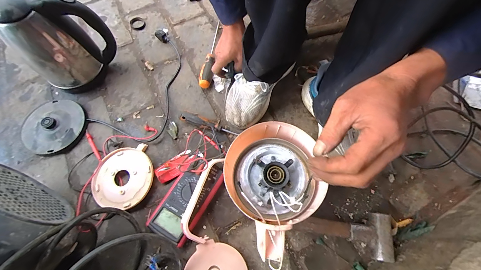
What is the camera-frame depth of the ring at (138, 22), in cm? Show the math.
Opposite edges: (129, 23), (146, 23)
Real size parallel to the image plane ≈ 5.2 cm
Size in pixels = 146 − 129 = 17 px
Focal length ≈ 210 px
Depth = focal length × real size ÷ size in pixels = 210 × 5.2 ÷ 17 = 64.2 cm
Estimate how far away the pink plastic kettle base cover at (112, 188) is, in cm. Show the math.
Opposite edges: (123, 147), (123, 210)
Real size parallel to the image plane ≈ 14.3 cm
Size in pixels = 210 − 147 = 63 px
Depth = focal length × real size ÷ size in pixels = 210 × 14.3 ÷ 63 = 47.7 cm
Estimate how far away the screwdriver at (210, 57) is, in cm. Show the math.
Opposite edges: (218, 21), (203, 89)
Real size parallel to the image plane ≈ 19.8 cm
Size in pixels = √((218 − 203)² + (89 − 21)²) = 70 px
Depth = focal length × real size ÷ size in pixels = 210 × 19.8 ÷ 70 = 59.4 cm
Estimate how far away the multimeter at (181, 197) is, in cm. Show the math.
Opposite edges: (219, 166), (172, 241)
Real size parallel to the image plane ≈ 19.2 cm
Size in pixels = √((219 − 172)² + (241 − 166)²) = 89 px
Depth = focal length × real size ÷ size in pixels = 210 × 19.2 ÷ 89 = 45.3 cm
